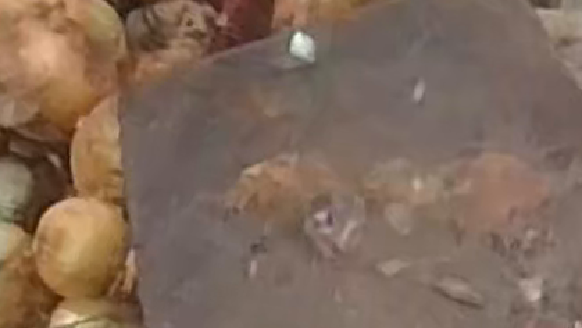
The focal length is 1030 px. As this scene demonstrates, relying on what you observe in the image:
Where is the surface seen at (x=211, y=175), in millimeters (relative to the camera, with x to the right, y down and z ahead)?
(-37, 6, 486)

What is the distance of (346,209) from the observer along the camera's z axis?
0.475 meters

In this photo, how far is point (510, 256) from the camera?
0.457 metres

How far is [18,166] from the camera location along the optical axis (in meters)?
0.709

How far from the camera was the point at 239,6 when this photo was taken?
0.879 meters

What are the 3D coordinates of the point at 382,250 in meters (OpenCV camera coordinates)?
(0.042, 0.039, 0.465)

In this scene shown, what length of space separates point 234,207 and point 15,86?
0.790ft

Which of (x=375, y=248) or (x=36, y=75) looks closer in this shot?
(x=375, y=248)

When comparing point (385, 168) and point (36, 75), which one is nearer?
point (385, 168)

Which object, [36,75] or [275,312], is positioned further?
[36,75]

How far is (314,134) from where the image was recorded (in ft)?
1.626

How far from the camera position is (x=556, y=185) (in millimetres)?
472

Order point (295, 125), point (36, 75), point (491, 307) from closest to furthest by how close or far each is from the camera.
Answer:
point (491, 307) < point (295, 125) < point (36, 75)

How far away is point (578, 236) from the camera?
0.457 meters

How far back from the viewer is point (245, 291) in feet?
1.502

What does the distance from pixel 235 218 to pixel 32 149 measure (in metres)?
0.285

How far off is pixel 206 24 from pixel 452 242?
0.450 metres

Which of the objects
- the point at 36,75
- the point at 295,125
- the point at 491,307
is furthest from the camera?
the point at 36,75

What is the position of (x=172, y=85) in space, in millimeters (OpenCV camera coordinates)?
(-58, -39, 509)

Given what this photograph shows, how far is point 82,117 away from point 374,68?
246 mm

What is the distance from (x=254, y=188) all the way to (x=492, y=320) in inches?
4.91

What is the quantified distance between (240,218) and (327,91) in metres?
0.080

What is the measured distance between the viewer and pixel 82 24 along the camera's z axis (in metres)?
0.688
